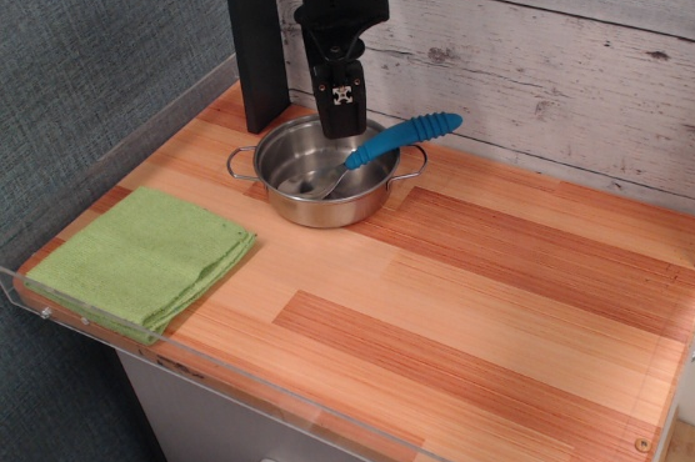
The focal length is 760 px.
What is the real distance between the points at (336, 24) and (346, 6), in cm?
1.1
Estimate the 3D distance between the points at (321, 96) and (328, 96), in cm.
0.4
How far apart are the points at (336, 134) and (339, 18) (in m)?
0.067
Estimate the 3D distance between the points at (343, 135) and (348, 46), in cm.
6.3
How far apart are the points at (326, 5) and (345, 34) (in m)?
0.020
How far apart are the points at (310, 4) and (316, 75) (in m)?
0.039
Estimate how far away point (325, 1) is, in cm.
41.9
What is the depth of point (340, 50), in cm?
40.4
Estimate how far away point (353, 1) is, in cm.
42.1
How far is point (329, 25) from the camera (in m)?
0.428
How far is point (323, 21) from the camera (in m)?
0.426
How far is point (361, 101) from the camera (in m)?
0.434
